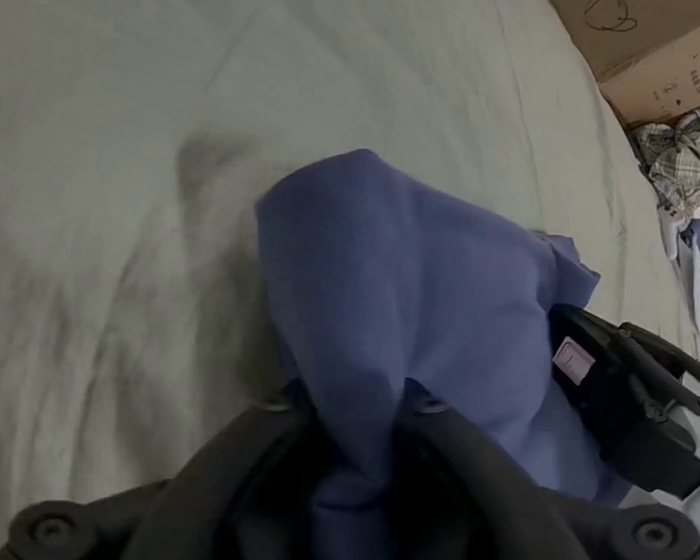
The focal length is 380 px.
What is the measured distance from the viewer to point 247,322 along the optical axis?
4.53 inches

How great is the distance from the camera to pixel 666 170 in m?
0.62

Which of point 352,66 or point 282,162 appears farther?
point 352,66

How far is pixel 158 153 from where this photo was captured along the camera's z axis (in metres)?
0.11

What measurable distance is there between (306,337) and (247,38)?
125 mm

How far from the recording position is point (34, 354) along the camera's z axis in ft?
0.25

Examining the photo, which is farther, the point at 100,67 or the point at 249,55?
the point at 249,55

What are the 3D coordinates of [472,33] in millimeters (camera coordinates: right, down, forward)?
(105, -205, 265)

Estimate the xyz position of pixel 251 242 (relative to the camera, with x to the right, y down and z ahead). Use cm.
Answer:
(-3.2, -1.2, 12.1)

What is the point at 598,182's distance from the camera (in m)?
0.36

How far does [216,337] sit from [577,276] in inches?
7.40

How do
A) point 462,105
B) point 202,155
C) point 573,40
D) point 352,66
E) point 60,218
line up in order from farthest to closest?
point 573,40 → point 462,105 → point 352,66 → point 202,155 → point 60,218

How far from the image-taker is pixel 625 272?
35.1cm

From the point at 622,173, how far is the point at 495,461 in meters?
0.58

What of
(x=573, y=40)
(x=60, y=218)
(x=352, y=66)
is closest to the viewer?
(x=60, y=218)

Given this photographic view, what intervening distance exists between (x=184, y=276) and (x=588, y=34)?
2.944 feet

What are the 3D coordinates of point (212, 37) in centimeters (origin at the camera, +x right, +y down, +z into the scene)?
(-5.6, -9.4, 12.4)

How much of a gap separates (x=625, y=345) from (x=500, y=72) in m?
0.24

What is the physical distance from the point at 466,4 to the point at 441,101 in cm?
17.7

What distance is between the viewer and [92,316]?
88 mm

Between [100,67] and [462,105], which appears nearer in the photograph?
[100,67]

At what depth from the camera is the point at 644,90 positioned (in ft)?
1.92

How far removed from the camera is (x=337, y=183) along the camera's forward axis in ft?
0.33
